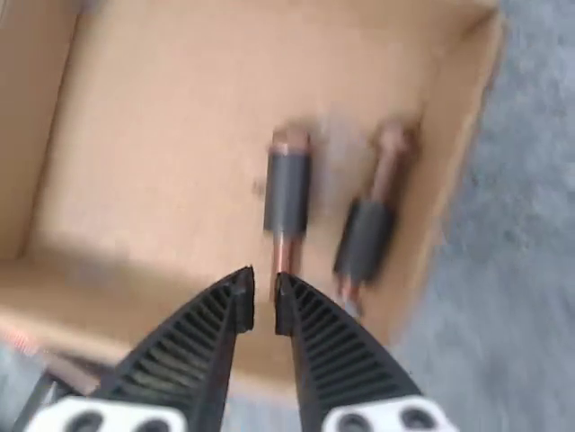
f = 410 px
What's the depth to the spot at pixel <317, 385>? Report lengths in centimeters. 8.6
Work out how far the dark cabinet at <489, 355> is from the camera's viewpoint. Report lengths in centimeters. Dark cabinet not found
Give a pixel on a dark sleeve, and its distance along the optical axis in centimeters. <287, 189>, 17.2 cm
Point to a bolt, then give the depth in centimeters. <289, 143>, 17.1 cm
How far is the spot at pixel <509, 199> from me, looking through this camera? Report lengths in centimeters. 18.0
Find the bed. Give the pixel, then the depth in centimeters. Can't see any bed
